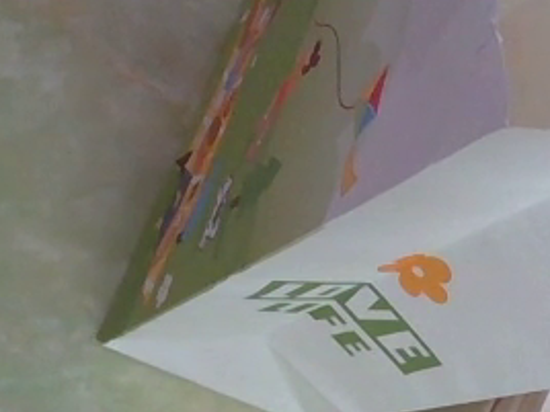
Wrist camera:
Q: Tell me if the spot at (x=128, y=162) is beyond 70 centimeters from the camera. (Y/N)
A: N.
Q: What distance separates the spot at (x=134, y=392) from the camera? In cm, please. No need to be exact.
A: Roughly 36 centimeters.
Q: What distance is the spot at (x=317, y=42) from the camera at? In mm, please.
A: Roughly 238 millimeters.
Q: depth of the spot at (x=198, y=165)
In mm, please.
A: Roughly 360 millimeters.
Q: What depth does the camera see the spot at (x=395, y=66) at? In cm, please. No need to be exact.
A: Roughly 18 centimeters.
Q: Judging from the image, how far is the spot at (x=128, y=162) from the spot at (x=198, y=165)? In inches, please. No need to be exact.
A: Roughly 2 inches.
